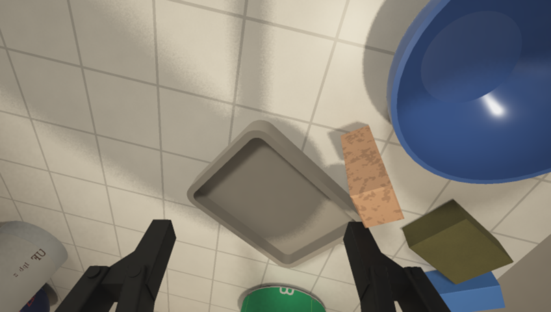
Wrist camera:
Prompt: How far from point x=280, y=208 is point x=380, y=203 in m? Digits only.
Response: 0.09

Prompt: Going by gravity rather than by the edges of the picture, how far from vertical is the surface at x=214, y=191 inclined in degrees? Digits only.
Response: 90

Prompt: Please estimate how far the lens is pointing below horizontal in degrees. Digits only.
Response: 57

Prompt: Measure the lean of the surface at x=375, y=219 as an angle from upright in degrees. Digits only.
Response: 90

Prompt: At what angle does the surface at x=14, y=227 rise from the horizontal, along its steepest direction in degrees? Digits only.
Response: 90

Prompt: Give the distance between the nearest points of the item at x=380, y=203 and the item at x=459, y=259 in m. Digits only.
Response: 0.06

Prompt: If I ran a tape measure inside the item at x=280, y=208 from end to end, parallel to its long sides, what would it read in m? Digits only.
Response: 0.09

